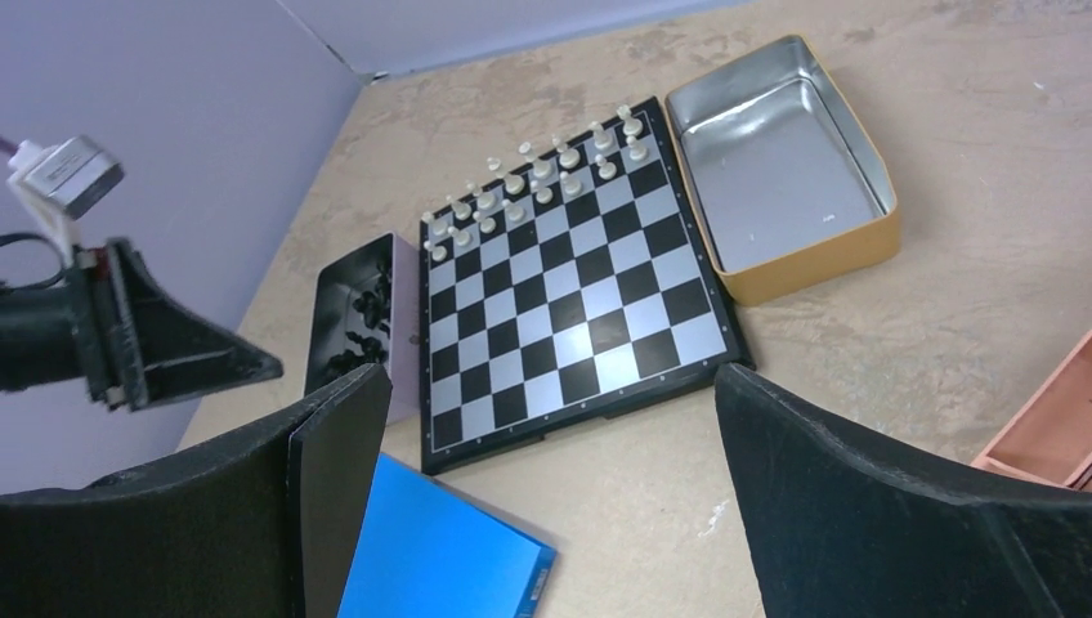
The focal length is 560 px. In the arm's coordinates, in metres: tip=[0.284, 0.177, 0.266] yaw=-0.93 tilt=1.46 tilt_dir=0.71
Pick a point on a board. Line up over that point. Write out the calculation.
Board: at (581, 325)
Going straight down, the gripper lands at: (763, 528)
Offset right in the image: about -0.108 m
Offset up in the image: about 0.162 m
Image right, in the arm's axes = (cos(yaw), sin(yaw)) = (cos(-0.93), sin(-0.93)) = (0.598, -0.802)
Image up, in the arm's axes = (-sin(yaw), cos(yaw)) = (0.802, 0.598)
Move = offset right * image right + offset up * image up = -0.108 * (0.598, -0.802) + 0.162 * (0.802, 0.598) = (0.065, 0.183) m
Goal = tip + move = (0.284, 0.177) + (0.065, 0.183) = (0.349, 0.360) m
Distance to move = sqrt(0.065^2 + 0.183^2) = 0.194 m
Lined up already (within 0.02 m)? 0.194 >= 0.02, so no
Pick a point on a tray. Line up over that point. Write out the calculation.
Tray: at (790, 189)
Going straight down, the gripper lands at: (763, 528)
Offset right in the image: about 0.065 m
Offset up in the image: about 0.237 m
Image right, in the arm's axes = (cos(yaw), sin(yaw)) = (cos(-0.93), sin(-0.93)) = (0.598, -0.802)
Image up, in the arm's axes = (-sin(yaw), cos(yaw)) = (0.802, 0.598)
Move = offset right * image right + offset up * image up = 0.065 * (0.598, -0.802) + 0.237 * (0.802, 0.598) = (0.229, 0.090) m
Goal = tip + move = (0.284, 0.177) + (0.229, 0.090) = (0.513, 0.267) m
Distance to move = sqrt(0.229^2 + 0.090^2) = 0.246 m
Lined up already (within 0.02 m)? 0.246 >= 0.02, so no
